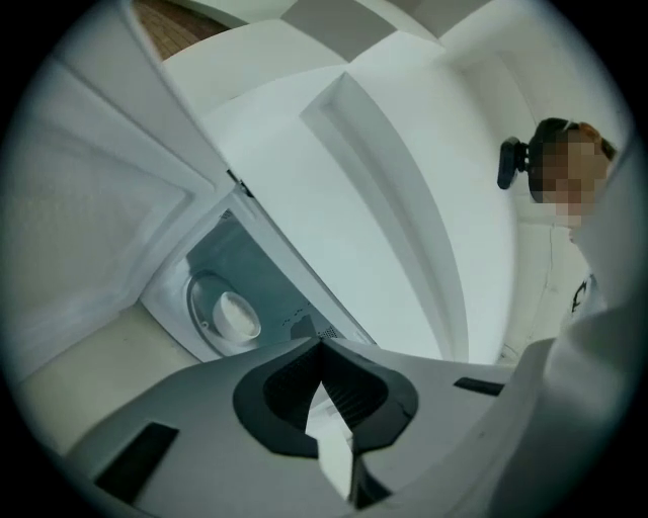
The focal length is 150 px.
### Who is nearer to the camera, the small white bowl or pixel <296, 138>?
small white bowl

